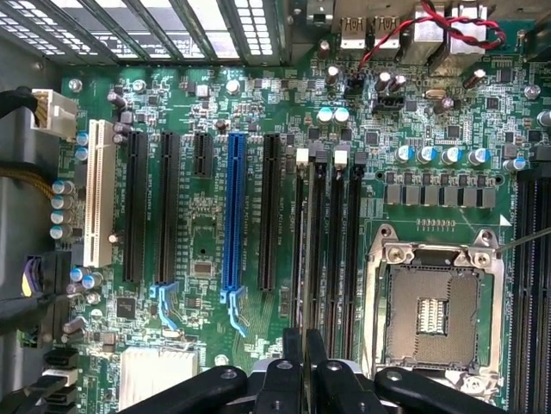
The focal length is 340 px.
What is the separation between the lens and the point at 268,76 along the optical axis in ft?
0.67

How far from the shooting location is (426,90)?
19.5 centimetres

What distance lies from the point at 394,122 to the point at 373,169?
0.099ft

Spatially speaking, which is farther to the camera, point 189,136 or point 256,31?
point 189,136

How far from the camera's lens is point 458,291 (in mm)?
192

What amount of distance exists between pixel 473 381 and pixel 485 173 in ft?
0.38

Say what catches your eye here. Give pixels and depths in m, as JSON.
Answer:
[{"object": "mobo", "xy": [202, 227], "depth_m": 0.206}]

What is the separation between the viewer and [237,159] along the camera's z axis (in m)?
0.19

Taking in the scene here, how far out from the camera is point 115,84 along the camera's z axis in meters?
0.21

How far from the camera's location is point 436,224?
7.64 inches

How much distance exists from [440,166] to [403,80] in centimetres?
5.3

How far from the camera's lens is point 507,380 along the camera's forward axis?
7.53 inches

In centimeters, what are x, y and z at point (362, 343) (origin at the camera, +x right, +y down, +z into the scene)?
(5.1, 7.7, 19.6)

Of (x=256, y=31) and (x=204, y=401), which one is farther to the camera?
(x=256, y=31)

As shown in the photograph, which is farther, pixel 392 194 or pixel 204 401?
pixel 392 194

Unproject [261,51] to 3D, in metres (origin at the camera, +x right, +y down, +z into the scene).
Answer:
(-0.007, -0.088, 0.186)

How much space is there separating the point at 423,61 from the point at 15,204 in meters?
0.24

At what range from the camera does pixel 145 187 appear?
206 mm
